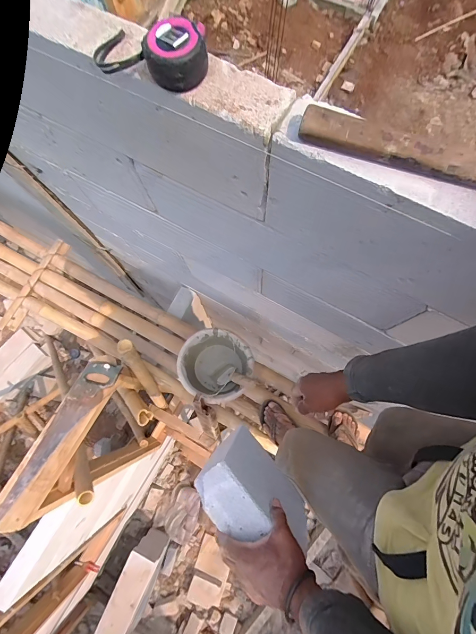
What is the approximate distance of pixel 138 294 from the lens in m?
2.56

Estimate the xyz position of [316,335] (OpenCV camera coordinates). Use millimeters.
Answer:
(256, 60, 1041)

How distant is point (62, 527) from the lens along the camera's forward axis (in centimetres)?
159.1

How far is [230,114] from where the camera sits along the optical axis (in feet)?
1.24

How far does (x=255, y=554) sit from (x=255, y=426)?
2.701ft

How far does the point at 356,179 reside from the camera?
0.36 m

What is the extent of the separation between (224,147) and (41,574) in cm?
188.0

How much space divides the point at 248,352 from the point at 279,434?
0.32m

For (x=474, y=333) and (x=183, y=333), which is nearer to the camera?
(x=474, y=333)

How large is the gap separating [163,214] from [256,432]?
2.828 feet

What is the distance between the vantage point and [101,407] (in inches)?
39.17

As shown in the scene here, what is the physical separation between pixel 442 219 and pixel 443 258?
77 mm

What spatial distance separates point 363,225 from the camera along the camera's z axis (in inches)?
16.76

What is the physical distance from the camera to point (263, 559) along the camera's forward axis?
43.0 cm

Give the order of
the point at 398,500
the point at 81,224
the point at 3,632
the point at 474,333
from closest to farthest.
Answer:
the point at 474,333, the point at 398,500, the point at 81,224, the point at 3,632

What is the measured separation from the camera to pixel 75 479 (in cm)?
118.1

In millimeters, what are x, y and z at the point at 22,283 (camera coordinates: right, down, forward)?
(-1013, -159, 1506)

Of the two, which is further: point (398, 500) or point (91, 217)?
point (91, 217)

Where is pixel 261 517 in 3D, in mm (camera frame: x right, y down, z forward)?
(34, 296, 471)

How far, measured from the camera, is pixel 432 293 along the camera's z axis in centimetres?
47.8

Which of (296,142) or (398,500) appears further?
(398,500)

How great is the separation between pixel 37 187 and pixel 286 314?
3.406 feet

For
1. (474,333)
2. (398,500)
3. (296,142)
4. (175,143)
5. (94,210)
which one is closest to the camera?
(474,333)
